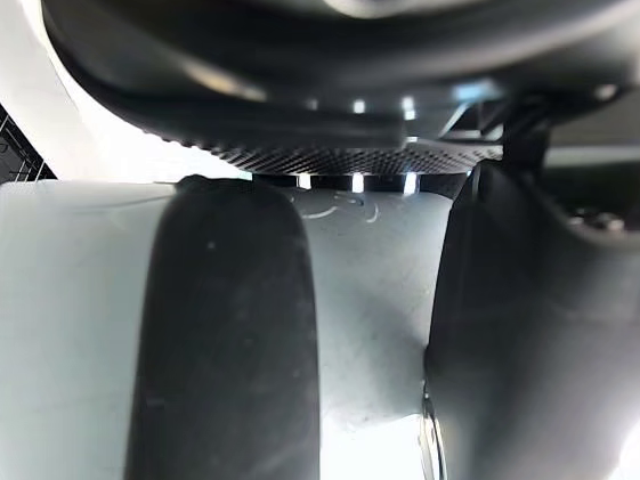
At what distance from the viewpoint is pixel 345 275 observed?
73 mm

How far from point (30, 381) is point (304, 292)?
0.047 m

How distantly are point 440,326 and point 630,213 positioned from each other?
34mm

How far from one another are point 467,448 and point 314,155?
0.067m

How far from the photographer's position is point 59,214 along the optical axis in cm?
6.8

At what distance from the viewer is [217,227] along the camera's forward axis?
6.6cm

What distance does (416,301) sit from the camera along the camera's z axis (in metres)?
0.074

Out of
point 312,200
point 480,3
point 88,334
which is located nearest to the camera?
point 480,3

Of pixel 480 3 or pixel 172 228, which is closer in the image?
pixel 480 3

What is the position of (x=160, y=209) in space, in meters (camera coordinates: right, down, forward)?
(-0.031, -0.006, 0.070)

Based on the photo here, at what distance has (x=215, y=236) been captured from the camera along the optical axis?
0.213 feet

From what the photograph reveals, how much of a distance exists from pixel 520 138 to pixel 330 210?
44 millimetres

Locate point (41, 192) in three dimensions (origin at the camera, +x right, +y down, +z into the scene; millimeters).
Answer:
(-53, -9, 69)

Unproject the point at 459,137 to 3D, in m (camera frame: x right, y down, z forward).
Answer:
(0.022, -0.016, 0.053)

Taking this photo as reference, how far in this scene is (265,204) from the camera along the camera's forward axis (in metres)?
0.071

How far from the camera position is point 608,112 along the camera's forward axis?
42 millimetres

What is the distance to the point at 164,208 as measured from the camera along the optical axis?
0.068 m

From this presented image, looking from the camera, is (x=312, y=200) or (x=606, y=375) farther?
(x=312, y=200)

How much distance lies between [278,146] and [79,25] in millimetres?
29

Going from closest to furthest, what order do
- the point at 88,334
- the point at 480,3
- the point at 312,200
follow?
the point at 480,3
the point at 88,334
the point at 312,200

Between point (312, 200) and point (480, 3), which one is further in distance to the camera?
point (312, 200)

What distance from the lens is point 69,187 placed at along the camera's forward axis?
71 mm
